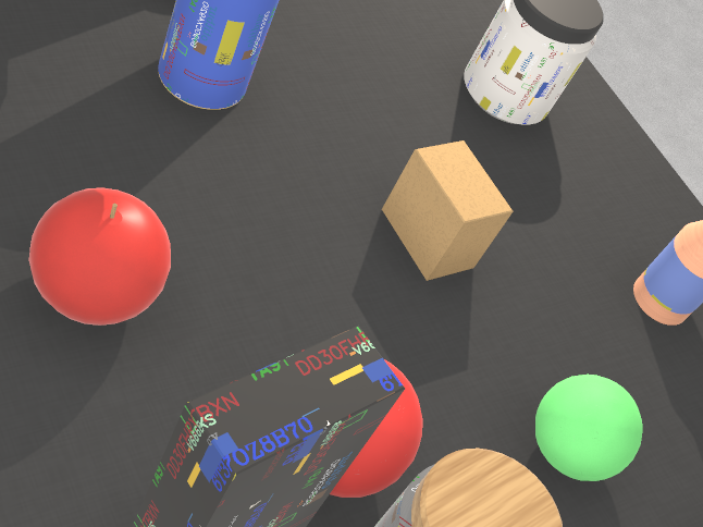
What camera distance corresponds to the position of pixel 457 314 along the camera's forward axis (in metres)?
0.74

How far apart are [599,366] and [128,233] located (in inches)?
13.68

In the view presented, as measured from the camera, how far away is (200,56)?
0.73 metres

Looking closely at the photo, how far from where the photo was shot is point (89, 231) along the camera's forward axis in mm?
586

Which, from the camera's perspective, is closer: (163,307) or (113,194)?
(113,194)

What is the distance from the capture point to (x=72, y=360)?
616mm

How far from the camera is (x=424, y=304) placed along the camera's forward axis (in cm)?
73.3

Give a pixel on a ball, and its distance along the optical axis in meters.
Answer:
[589, 427], 0.640 meters

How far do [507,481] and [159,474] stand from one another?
0.16m

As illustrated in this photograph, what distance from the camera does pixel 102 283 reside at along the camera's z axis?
1.923 ft

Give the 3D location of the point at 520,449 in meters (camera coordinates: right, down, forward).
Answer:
(0.108, 0.118, 0.686)

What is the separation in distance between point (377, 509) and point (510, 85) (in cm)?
37.9

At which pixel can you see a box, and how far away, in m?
(258,460), 0.433 m

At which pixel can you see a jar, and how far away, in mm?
[533,47], 820 mm

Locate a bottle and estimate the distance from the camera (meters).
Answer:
(692, 266), 0.757 meters

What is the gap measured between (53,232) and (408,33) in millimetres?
426

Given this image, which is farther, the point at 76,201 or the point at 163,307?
the point at 163,307

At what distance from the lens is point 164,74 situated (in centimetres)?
76.5

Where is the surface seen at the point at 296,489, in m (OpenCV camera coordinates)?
(-0.026, 0.106, 0.506)

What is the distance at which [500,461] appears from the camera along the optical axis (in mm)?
515

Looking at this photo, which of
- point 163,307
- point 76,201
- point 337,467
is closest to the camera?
point 337,467
